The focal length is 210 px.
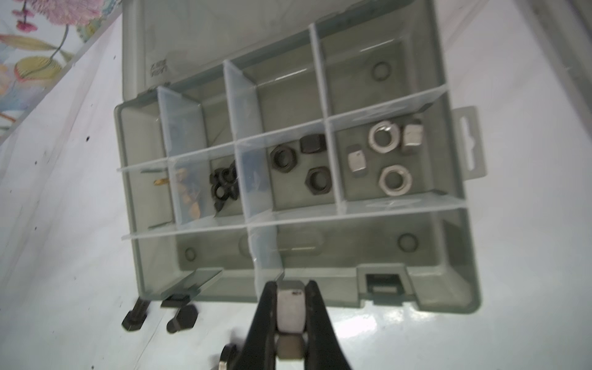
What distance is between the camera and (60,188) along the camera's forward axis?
13.57 inches

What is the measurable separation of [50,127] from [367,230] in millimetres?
516

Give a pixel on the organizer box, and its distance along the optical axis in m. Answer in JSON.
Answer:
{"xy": [448, 288], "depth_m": 0.154}

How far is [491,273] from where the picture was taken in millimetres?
164

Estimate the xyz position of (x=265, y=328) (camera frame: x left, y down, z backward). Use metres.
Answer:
(0.008, 0.046, -0.067)

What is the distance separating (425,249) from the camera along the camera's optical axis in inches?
6.98

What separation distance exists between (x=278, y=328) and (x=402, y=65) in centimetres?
20.1

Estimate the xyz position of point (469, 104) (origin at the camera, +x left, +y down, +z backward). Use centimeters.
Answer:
(-14.4, -5.5, -16.6)

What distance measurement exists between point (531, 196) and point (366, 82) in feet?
0.490

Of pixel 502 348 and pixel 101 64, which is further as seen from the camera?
pixel 101 64

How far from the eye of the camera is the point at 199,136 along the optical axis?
0.232m

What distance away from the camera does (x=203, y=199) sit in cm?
22.3

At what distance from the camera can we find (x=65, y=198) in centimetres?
34.1

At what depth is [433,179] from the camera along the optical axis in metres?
0.169

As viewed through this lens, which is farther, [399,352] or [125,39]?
[125,39]

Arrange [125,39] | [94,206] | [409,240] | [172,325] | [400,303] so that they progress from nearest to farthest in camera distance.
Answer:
[400,303] < [409,240] < [172,325] < [125,39] < [94,206]

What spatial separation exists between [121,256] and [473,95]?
1.465 feet

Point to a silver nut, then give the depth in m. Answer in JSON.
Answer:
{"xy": [290, 309], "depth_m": 0.079}

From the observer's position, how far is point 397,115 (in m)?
0.169
